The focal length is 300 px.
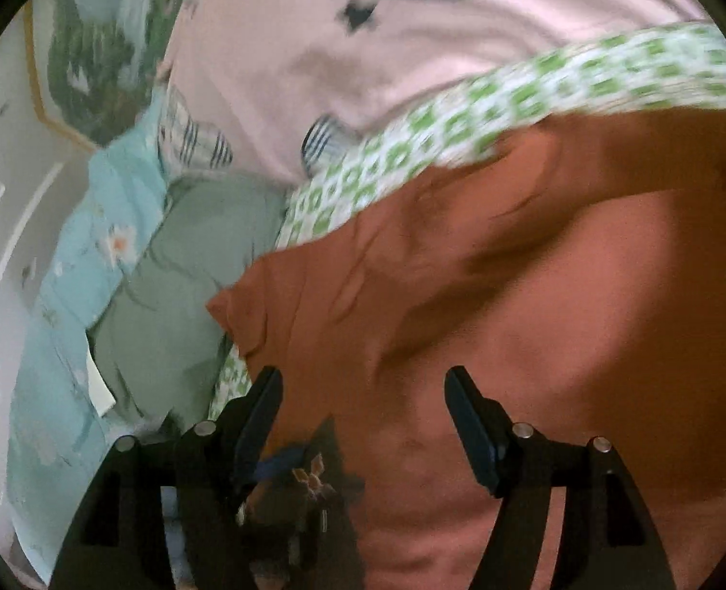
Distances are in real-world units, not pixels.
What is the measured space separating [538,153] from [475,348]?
14.7cm

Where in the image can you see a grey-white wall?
(8, 207)

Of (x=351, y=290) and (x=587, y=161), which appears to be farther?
(x=351, y=290)

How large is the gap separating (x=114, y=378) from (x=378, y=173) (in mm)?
596

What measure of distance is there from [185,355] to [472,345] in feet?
1.577

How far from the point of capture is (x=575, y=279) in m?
0.139

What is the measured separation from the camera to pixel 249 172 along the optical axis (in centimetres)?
50.6

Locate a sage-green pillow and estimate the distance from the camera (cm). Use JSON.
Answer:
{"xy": [182, 274], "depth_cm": 47.2}

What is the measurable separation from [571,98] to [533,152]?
0.092 meters

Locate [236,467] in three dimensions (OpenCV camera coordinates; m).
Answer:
(-0.035, 0.048, 0.067)

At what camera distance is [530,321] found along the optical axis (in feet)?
0.501

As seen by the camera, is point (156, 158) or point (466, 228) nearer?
point (466, 228)

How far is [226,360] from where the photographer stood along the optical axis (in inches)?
19.79

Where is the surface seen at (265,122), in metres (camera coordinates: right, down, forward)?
(-0.147, -0.259, 0.374)

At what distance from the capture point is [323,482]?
0.677ft

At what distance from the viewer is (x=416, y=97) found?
0.961 feet

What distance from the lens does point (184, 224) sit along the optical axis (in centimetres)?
51.3

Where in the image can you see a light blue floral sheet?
[61, 323]

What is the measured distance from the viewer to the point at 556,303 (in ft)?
0.474

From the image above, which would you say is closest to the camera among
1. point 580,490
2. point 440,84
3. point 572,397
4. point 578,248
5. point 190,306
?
point 580,490
